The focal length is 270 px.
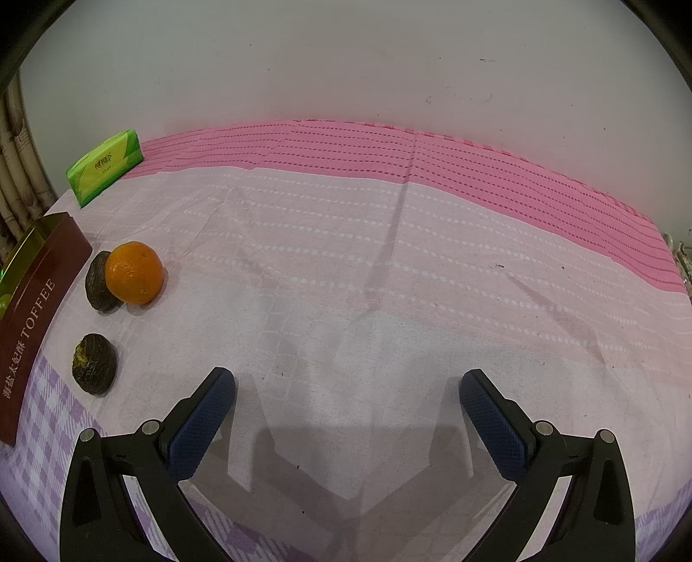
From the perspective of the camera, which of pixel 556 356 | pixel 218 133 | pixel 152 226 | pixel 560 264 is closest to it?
pixel 556 356

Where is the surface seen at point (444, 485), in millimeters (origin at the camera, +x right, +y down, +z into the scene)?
(40, 79, 83)

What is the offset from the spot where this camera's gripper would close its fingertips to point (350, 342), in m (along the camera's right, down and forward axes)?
(0.000, -0.013, -0.008)

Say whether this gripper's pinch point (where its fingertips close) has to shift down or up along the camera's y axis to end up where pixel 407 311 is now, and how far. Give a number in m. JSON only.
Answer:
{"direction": "up", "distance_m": 0.027}

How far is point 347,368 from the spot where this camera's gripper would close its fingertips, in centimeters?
1.6

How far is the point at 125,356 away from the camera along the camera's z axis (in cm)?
11.3

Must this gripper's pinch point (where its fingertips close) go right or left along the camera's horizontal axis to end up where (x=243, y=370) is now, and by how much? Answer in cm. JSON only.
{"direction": "left", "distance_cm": 5.0}

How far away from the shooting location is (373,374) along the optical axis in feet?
0.369

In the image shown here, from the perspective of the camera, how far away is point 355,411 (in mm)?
102

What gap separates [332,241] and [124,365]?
15.0 cm

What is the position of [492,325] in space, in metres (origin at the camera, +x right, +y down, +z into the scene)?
(0.078, 0.018, 0.127)

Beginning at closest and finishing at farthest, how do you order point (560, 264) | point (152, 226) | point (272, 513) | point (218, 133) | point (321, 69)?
point (272, 513)
point (560, 264)
point (152, 226)
point (321, 69)
point (218, 133)

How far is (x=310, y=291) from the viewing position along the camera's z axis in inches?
5.51

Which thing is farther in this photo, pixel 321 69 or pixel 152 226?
pixel 321 69

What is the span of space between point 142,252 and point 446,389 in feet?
0.593

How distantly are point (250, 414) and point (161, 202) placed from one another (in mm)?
226

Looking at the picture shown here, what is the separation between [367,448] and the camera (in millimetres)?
93

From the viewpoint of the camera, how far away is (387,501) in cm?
7.9

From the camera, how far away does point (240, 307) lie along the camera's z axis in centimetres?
13.4

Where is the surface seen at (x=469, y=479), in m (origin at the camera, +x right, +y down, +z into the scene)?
(0.051, 0.079, 0.083)

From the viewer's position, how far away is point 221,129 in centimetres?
31.6

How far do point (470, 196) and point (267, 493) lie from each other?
0.245 meters

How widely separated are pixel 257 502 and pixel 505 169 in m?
0.349

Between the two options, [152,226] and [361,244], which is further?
[152,226]

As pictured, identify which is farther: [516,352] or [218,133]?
[218,133]

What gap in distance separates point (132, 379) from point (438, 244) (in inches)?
7.94

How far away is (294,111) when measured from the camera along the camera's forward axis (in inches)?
11.89
